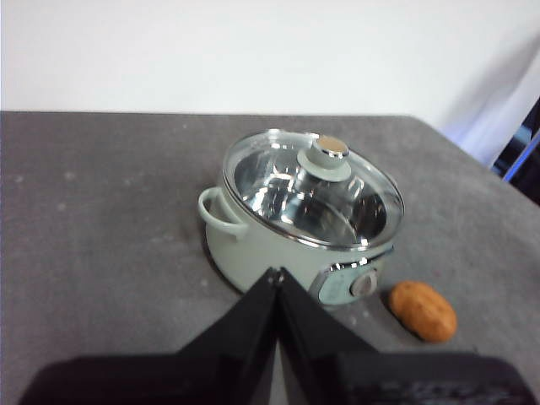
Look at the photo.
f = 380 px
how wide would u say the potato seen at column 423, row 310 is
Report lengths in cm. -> About 6.1cm, judging by the image.
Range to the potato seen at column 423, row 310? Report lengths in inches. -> Depth: 19.4in.
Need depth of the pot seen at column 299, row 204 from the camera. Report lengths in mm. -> It's 580mm away.
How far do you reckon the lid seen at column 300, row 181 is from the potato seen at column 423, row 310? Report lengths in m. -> About 0.227m, straight-line.
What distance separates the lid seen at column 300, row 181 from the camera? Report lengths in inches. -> It's about 19.9in away.
